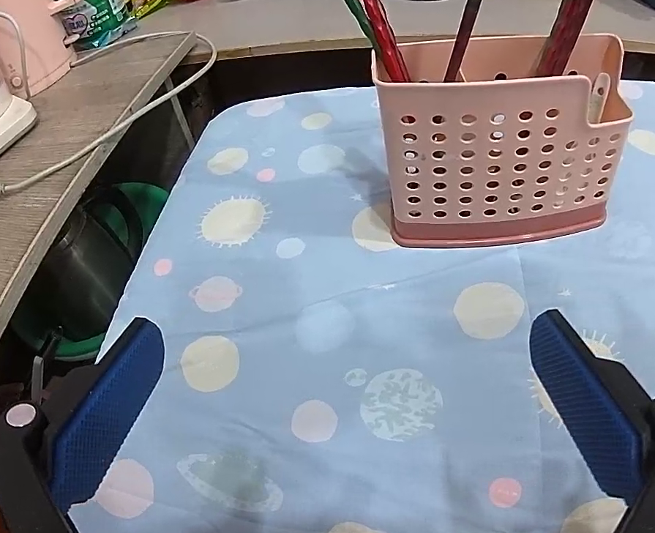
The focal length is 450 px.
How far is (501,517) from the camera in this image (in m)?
0.221

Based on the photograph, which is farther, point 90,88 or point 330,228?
point 90,88

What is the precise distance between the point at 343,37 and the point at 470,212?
34.4 centimetres

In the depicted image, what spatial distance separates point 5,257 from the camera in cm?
32.5

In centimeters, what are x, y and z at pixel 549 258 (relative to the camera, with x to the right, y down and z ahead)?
(17.2, -0.1, 32.1)

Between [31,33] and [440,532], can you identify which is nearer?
[440,532]

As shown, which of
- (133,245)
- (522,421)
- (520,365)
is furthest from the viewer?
(133,245)

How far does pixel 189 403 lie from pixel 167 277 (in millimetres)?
124

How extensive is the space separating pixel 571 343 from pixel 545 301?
232mm

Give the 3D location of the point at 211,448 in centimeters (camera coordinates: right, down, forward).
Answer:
(-7.7, 12.5, 27.9)

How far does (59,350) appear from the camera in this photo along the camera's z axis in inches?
20.86

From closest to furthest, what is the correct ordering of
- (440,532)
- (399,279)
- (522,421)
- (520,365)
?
1. (440,532)
2. (522,421)
3. (520,365)
4. (399,279)

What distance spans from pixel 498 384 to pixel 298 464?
5.37 inches

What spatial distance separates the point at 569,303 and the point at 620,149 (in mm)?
120

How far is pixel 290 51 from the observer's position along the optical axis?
0.556 metres

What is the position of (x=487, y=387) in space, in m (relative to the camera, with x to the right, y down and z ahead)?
(0.102, 0.082, 0.273)

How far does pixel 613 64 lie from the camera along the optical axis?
0.859 ft

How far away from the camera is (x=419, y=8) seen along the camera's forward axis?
1.837 feet

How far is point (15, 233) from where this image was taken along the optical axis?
342 millimetres

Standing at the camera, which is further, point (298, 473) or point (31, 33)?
point (31, 33)

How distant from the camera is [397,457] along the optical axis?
25.9cm

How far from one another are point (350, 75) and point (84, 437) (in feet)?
1.974

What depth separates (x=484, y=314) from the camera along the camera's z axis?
1.003 feet
